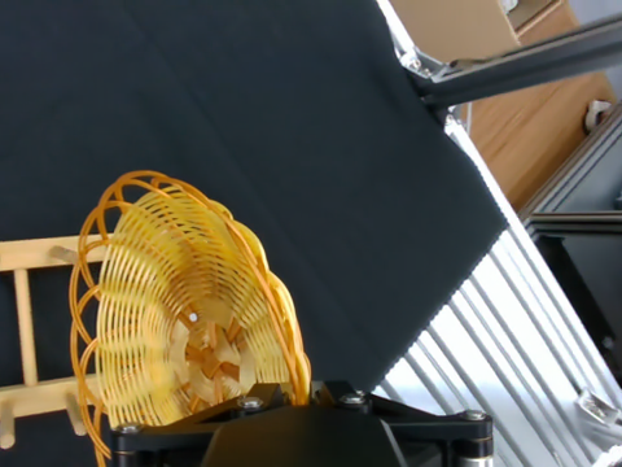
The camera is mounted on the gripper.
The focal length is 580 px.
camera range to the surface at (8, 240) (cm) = 45.1
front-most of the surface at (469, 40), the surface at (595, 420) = surface at (595, 420)
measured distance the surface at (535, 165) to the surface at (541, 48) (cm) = 172.6
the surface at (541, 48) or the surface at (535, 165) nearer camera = surface at (541, 48)
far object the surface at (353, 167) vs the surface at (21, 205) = surface at (353, 167)
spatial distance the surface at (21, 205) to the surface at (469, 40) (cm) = 113.0
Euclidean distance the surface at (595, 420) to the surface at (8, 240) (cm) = 71.6
